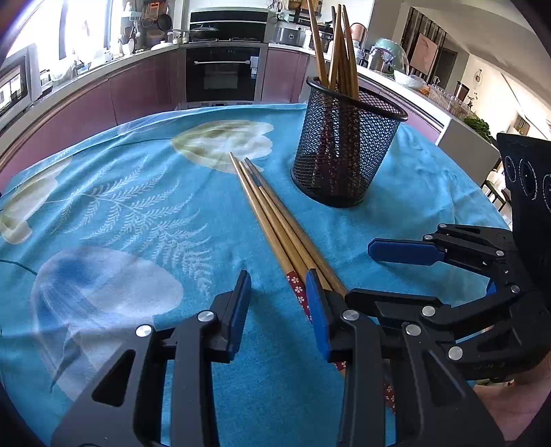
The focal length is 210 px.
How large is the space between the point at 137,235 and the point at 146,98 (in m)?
1.492

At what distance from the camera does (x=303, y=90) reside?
72.47 inches

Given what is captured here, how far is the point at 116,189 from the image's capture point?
0.159 m

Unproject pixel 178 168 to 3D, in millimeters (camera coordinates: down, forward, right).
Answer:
(-53, 190, -99)

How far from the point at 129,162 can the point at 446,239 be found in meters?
0.311

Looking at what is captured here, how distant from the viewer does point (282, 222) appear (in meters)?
0.162

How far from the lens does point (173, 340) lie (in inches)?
2.58

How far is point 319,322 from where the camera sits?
80mm

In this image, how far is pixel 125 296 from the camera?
0.105 metres

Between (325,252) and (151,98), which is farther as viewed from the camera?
(151,98)

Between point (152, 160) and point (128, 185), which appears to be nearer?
point (128, 185)

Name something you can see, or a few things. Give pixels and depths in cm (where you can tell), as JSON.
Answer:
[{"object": "mesh holder", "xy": [344, 151]}, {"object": "table", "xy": [145, 206], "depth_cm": 15.5}]

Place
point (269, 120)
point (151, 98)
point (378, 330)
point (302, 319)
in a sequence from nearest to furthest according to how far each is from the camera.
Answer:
point (378, 330)
point (302, 319)
point (269, 120)
point (151, 98)

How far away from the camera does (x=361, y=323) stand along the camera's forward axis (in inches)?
2.75

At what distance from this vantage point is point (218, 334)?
72 millimetres

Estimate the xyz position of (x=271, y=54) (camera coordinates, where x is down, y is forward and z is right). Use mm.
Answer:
(-1710, 1666, -60)

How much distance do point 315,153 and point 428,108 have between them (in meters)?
0.702

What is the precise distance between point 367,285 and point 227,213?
0.120 m
